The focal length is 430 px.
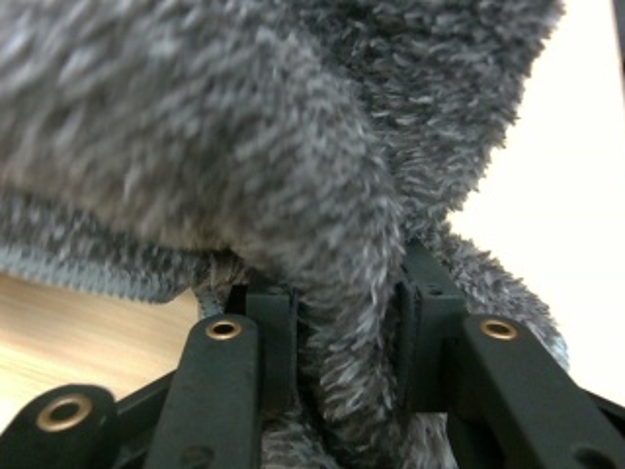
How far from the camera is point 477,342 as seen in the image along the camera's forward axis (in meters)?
0.067

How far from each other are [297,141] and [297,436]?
2.30 inches

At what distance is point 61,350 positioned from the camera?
0.159 meters

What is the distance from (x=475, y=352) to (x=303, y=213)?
0.035m

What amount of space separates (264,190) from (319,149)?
1.1cm

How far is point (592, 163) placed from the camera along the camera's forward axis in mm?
264

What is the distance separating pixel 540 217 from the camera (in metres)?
0.237

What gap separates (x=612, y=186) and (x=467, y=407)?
0.824 ft

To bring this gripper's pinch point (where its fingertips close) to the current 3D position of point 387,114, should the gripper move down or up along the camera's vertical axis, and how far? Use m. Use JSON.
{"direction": "up", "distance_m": 0.029}

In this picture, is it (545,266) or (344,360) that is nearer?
(344,360)

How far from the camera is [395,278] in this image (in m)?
0.082

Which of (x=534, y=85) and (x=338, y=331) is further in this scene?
(x=534, y=85)

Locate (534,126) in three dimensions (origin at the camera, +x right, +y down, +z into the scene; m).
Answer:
(0.137, -0.067, 0.266)

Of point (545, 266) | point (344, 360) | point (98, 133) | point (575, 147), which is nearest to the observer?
point (98, 133)

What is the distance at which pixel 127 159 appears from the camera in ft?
0.211

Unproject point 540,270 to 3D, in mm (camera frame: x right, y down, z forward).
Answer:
(117, 19, 222)

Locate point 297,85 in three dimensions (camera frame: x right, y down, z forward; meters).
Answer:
(-0.002, -0.023, 0.066)

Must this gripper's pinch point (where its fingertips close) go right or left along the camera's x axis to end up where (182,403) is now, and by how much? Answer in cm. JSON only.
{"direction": "left", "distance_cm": 2.2}

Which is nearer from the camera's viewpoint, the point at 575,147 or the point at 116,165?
the point at 116,165

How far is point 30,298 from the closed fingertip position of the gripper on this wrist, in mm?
130

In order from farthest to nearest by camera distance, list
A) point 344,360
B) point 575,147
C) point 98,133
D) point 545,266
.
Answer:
point 575,147 > point 545,266 > point 344,360 > point 98,133

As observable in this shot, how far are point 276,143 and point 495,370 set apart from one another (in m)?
0.046

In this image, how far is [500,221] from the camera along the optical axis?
9.08 inches

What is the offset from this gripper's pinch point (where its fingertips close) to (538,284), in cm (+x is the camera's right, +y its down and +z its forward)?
(10.9, 1.9, 10.6)

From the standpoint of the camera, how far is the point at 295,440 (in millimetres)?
85

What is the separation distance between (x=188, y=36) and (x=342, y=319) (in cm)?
5.4

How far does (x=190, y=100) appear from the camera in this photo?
62 mm
